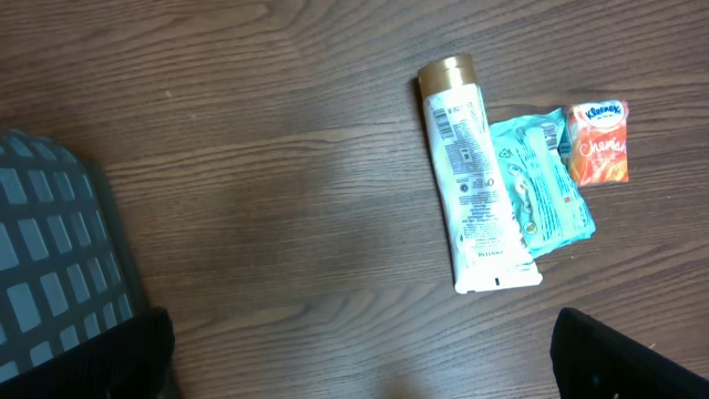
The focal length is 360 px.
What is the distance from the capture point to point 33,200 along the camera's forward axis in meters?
0.221

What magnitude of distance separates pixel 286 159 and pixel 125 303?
182 millimetres

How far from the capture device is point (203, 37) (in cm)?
32.9

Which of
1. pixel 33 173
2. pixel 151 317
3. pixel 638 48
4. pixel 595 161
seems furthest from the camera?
pixel 638 48

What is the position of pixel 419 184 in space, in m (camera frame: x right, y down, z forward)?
(0.060, -0.015, 0.345)

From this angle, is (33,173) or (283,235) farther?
(283,235)

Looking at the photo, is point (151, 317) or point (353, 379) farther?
point (353, 379)

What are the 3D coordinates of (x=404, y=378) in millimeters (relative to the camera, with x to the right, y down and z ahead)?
(49, 178, 360)

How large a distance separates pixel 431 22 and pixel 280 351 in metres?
0.347

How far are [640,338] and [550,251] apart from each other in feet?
0.500

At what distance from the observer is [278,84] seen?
334 mm

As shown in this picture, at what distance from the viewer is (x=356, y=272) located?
1.148 ft

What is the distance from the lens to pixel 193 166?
338 mm

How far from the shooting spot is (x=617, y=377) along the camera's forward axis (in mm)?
66

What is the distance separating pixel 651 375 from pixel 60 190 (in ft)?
1.068

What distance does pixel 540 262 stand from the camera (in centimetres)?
35.4

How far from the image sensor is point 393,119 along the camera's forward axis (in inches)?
13.36

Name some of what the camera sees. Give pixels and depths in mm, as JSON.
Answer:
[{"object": "gold-capped white tube", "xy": [471, 188], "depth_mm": 310}, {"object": "orange sachet", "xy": [599, 141], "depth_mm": 310}, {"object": "teal packet", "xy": [543, 188], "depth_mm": 318}]
